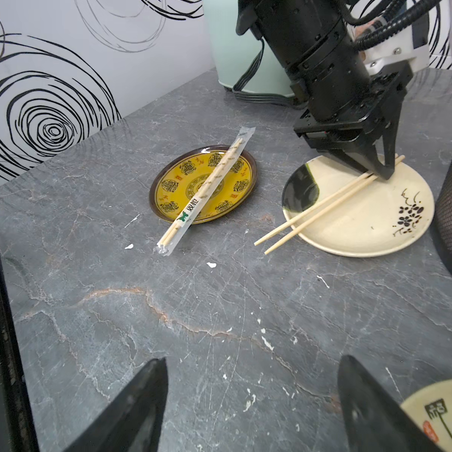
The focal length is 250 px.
tool tip to the unopened sleeve ... 24.4 cm
fingertip-to-yellow plate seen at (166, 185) lateral offset ... left by 12.6 cm
the yellow plate distance along gripper axis ... 28.9 cm
